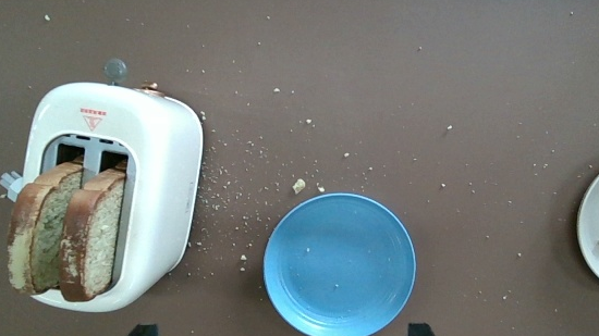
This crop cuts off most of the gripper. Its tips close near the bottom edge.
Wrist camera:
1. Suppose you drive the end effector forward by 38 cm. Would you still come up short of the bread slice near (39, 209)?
No.
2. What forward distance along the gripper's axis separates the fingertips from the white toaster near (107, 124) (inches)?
9 in.
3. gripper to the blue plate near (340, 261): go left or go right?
Right.
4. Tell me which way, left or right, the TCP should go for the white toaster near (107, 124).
Left.
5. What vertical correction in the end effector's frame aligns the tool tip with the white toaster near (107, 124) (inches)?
3 in up.
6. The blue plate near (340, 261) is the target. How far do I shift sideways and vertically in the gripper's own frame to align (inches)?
2 in right / 4 in down.
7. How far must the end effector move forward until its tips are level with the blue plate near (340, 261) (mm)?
393 mm.
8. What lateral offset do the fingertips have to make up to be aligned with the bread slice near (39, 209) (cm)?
21 cm left.
